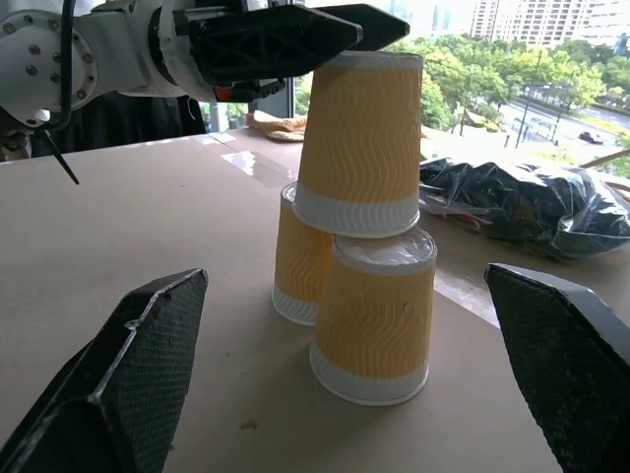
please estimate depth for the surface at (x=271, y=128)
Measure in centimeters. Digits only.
70.4
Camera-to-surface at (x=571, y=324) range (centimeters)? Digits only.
6.8
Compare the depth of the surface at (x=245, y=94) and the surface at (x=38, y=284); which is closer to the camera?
surface at (x=245, y=94)
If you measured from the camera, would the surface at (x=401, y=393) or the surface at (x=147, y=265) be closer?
surface at (x=401, y=393)
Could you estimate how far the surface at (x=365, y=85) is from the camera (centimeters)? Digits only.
17.2
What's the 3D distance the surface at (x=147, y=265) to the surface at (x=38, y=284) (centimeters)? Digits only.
8.2
